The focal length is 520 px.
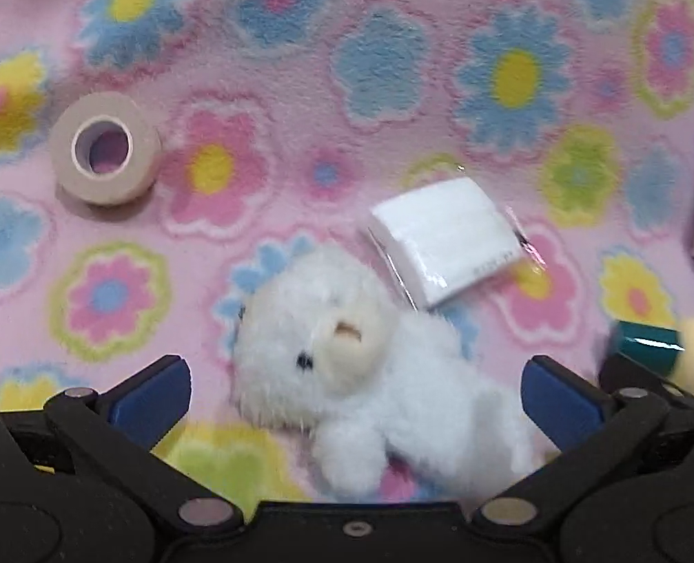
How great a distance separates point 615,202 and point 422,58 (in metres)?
0.141

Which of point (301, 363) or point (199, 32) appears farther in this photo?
point (199, 32)

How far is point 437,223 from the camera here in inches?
8.61

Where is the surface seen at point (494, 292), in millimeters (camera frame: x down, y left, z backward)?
(6, -68, -230)

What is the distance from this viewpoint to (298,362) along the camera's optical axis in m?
0.154

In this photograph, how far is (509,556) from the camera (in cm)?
5.4

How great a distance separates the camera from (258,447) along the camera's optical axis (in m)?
0.168

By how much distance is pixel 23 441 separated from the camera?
81mm

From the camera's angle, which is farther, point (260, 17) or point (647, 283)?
point (647, 283)

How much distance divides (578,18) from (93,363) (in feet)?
0.889

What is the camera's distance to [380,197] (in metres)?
0.247

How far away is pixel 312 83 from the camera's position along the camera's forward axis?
8.82 inches

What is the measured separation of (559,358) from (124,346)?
0.594 ft

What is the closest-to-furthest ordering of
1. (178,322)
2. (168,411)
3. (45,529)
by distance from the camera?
(45,529) → (168,411) → (178,322)

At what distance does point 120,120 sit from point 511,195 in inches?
7.68

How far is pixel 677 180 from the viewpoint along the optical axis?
0.870ft

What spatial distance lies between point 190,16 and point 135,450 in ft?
0.646

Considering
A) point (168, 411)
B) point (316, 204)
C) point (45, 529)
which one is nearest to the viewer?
point (45, 529)

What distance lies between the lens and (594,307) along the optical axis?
0.237 m

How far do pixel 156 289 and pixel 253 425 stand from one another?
0.069m

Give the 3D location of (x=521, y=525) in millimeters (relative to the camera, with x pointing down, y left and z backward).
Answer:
(32, -22, -59)

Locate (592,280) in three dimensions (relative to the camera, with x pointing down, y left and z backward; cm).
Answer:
(0.1, -12.8, -24.7)
